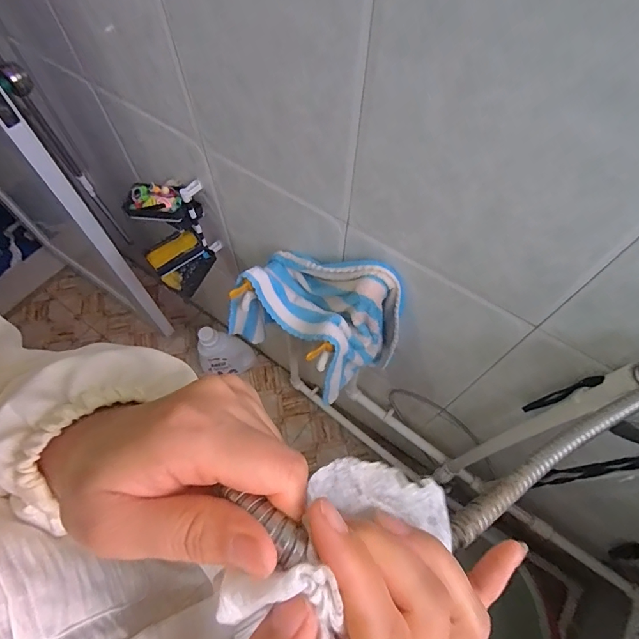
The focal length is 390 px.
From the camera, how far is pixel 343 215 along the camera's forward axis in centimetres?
57.0

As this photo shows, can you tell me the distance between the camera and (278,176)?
1.962 ft

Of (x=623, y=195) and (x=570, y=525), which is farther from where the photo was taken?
(x=570, y=525)

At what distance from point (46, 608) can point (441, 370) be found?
0.679 m

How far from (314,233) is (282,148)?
0.153m

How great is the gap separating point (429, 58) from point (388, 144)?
0.345 ft

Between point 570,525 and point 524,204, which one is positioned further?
point 570,525

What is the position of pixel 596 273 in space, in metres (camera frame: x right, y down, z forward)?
(0.285, -0.047, 0.398)

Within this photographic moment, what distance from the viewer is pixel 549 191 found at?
36.4cm

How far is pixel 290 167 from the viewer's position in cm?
56.5

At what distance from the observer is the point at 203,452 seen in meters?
0.128

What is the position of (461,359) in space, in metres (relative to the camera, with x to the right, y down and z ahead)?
(0.246, 0.069, 0.675)

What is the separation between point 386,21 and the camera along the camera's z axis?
333 mm

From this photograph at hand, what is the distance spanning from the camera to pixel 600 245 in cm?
37.4

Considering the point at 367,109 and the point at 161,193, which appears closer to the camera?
the point at 367,109

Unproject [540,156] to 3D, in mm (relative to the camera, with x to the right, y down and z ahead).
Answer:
(198, -146, 348)

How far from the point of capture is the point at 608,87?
0.951 ft

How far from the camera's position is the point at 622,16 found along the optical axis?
10.18 inches

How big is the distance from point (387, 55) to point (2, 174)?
147.9 centimetres

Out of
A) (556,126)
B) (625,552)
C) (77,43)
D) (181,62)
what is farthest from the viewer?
(625,552)

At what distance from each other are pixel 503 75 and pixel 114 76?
2.320 feet

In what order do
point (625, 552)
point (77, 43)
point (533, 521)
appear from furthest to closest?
1. point (533, 521)
2. point (625, 552)
3. point (77, 43)

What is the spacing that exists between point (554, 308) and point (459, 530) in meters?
0.374
